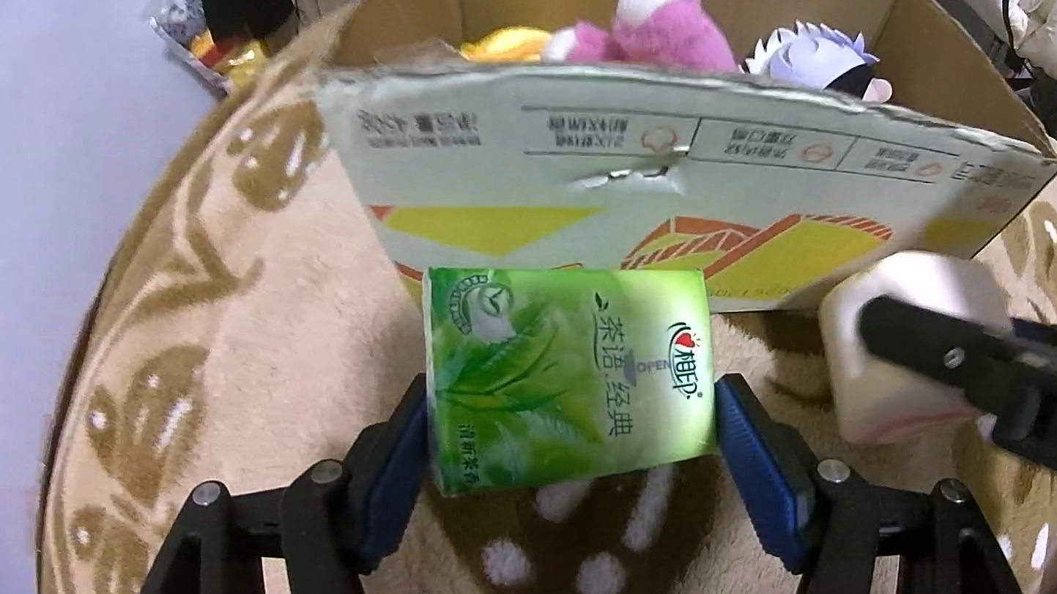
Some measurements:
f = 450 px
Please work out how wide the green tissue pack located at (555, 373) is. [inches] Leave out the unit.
2.0
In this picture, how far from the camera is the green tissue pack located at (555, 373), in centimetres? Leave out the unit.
9.9
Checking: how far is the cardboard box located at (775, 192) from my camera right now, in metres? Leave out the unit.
0.108
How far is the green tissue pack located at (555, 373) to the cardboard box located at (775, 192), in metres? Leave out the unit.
0.071
